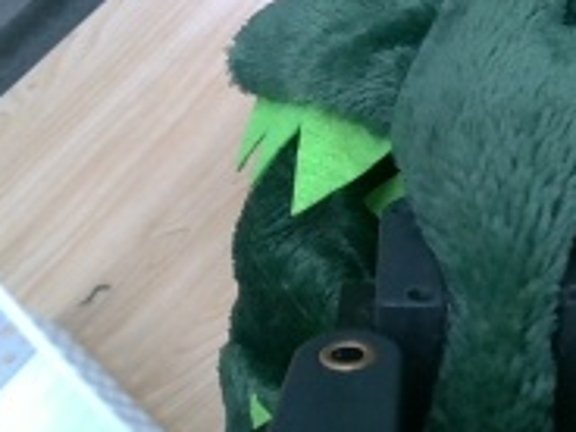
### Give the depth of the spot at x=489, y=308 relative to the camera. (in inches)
2.9 inches

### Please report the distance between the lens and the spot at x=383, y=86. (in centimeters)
9.5 centimeters

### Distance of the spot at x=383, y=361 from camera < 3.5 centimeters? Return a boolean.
false

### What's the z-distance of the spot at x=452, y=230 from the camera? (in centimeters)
7.7 centimeters

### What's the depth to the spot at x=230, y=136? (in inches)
17.2 inches

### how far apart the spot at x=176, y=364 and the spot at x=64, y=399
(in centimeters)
6.4 centimeters

